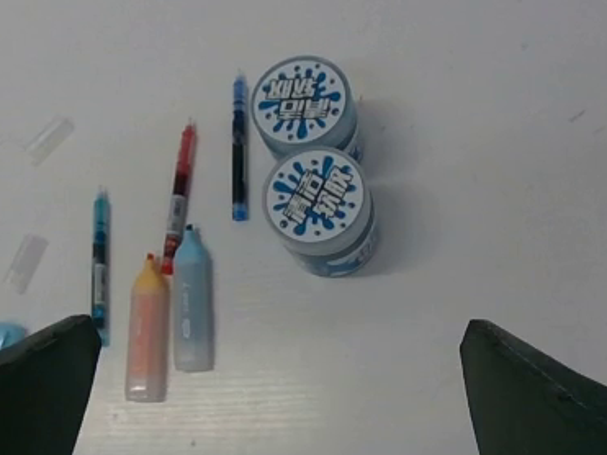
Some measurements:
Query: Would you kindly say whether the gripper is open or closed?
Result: It is open
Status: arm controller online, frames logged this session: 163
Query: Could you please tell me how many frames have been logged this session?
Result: 163 frames have been logged this session.
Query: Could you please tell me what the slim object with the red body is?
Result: A red pen
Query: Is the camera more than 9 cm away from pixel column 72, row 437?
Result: Yes.
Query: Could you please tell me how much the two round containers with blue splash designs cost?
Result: I can't tell from the photo
